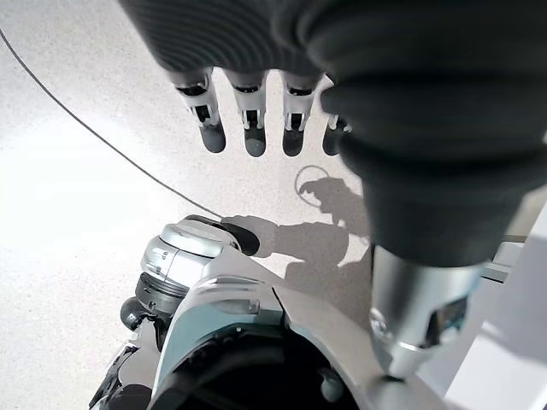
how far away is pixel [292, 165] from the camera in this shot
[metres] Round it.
0.72 m
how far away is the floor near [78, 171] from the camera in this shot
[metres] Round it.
0.59 m
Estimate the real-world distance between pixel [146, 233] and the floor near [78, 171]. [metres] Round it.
0.20 m
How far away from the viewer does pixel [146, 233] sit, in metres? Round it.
0.63 m
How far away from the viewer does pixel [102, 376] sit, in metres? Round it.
0.61 m
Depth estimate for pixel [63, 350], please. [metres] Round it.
0.59 m
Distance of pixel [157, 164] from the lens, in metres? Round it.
0.62 m
